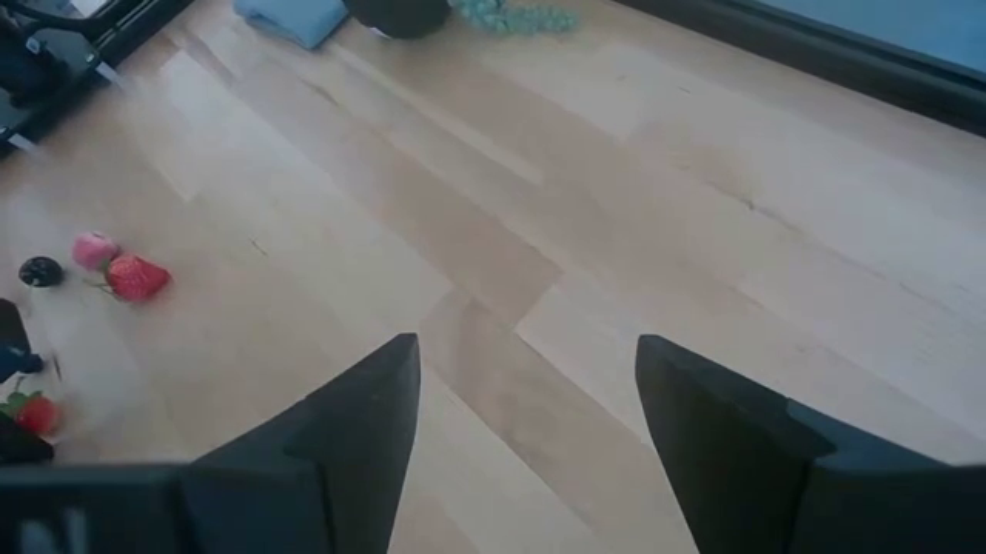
How far should I advance the hand so its fingertips are level with the strawberry (millimetres)? A rough figure will do. 239 mm
Does the end effector have to travel left to line up with the strawberry? yes
